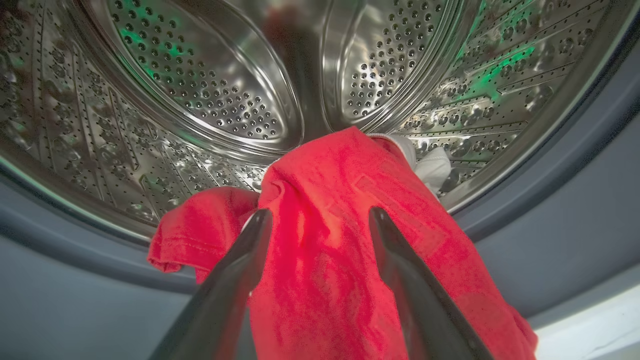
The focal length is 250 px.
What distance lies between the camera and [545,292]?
146 millimetres

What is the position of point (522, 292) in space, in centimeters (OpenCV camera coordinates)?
(13.1, 6.6, 15.4)

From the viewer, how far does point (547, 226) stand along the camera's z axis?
0.505ft

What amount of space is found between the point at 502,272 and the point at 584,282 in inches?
1.66

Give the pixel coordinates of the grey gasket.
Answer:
(550, 200)

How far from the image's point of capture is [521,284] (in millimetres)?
156

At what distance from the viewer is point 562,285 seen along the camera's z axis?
0.461 ft

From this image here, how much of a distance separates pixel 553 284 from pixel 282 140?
1.233 feet

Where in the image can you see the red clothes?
[340,239]

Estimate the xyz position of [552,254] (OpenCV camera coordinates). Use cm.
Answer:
(14.6, 4.0, 14.9)

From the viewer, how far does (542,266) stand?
15.1 centimetres

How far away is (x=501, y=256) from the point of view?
0.169 m

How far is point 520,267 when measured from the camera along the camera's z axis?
159 millimetres

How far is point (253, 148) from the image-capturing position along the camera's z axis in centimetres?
41.7

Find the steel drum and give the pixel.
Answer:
(199, 100)
